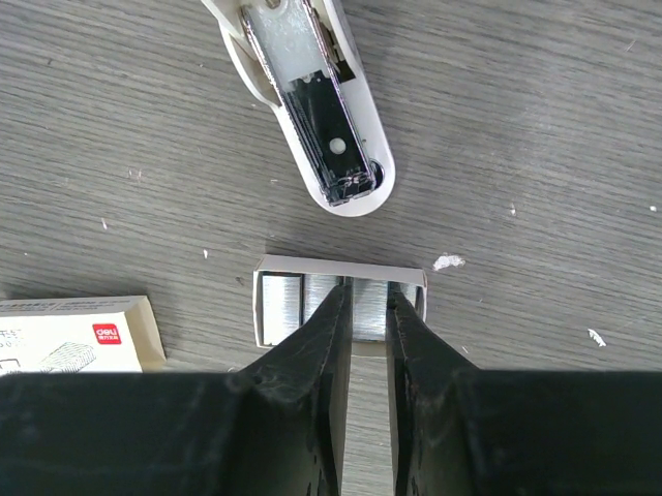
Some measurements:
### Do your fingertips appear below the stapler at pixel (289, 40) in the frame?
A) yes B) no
A

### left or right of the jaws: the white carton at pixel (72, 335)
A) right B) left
B

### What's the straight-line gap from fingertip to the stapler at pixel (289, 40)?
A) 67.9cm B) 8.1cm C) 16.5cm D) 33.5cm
B

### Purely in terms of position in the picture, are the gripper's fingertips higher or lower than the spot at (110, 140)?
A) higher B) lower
B

